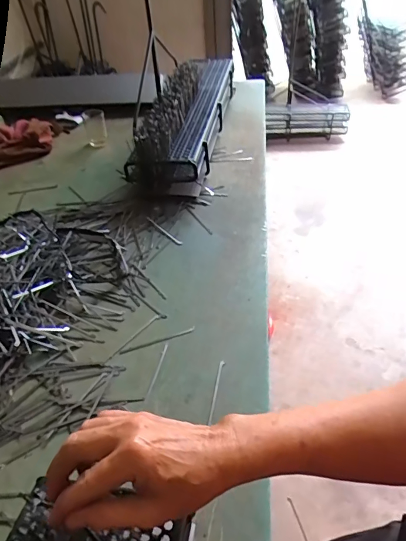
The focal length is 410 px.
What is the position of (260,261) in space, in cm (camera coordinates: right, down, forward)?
(9.6, -1.5, 68.5)

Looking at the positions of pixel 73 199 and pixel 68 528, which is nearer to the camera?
pixel 68 528

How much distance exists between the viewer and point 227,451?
11.82 inches

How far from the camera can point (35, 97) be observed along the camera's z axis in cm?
133.4

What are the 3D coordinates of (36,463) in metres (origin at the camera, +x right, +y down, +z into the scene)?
(-0.189, 0.220, 0.469)

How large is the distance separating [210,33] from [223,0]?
0.16m

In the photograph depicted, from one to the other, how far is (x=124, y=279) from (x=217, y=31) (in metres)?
1.84

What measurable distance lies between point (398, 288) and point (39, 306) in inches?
50.94

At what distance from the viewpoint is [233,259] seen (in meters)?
0.71

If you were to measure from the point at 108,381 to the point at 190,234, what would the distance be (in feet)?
1.08

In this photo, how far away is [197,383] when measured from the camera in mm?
527

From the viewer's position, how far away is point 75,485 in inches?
11.21

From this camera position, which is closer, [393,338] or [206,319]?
[206,319]

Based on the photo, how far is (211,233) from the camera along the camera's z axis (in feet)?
2.55

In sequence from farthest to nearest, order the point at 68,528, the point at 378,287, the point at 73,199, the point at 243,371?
1. the point at 378,287
2. the point at 73,199
3. the point at 243,371
4. the point at 68,528

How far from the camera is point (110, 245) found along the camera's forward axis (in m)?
0.75

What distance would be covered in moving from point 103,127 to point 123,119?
0.11 m

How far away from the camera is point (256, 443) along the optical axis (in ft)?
1.00

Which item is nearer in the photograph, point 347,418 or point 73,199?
point 347,418

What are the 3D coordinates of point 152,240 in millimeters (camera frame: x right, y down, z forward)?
(-94, -56, 771)

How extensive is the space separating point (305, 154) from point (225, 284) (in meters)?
1.90

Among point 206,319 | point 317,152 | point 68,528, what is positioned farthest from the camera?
point 317,152

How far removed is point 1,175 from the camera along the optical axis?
1.01m
